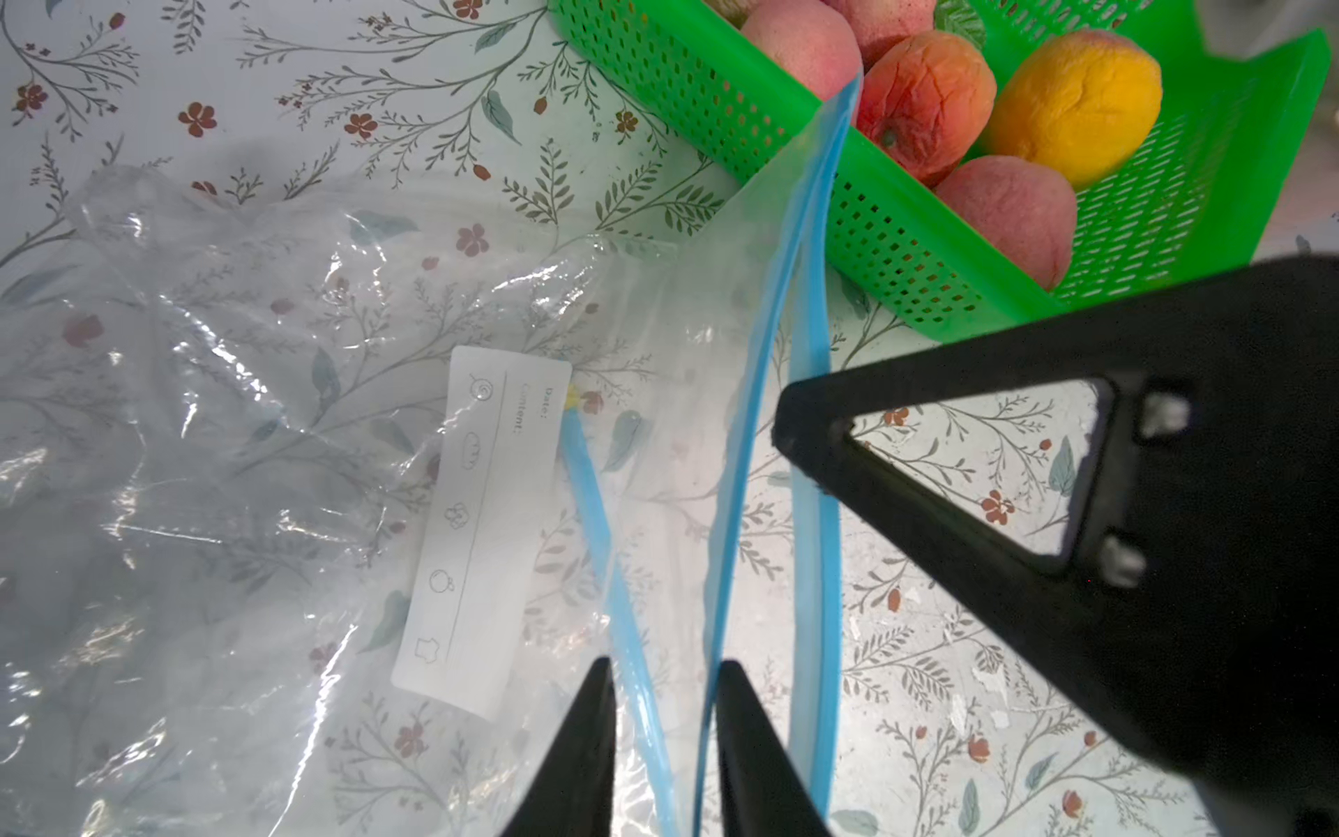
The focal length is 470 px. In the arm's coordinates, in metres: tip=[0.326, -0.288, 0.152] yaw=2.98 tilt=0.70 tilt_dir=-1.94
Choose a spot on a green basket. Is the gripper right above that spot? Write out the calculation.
Green basket: pixel (726, 108)
Spot straight below the gripper: (624, 592)
Offset right in the picture ≈ 0.039 m
Offset up in the picture ≈ 0.203 m
Picture right, in the arm's axes = (cos(yaw), sin(yaw)) = (cos(2.98), sin(2.98)) = (-0.987, 0.161)
Picture up, in the arm's axes = (-sin(yaw), cos(yaw)) = (-0.161, -0.987)
Move = offset right * picture right + offset up * picture up = 0.039 * (-0.987, 0.161) + 0.203 * (-0.161, -0.987) = (-0.071, -0.194) m
Goal = tip + move = (0.326, -0.288) + (-0.071, -0.194) = (0.255, -0.482) m
Length of the move = sqrt((-0.071)^2 + (-0.194)^2) = 0.207 m
Lined up (within 0.02 m)? 0.207 >= 0.02, so no
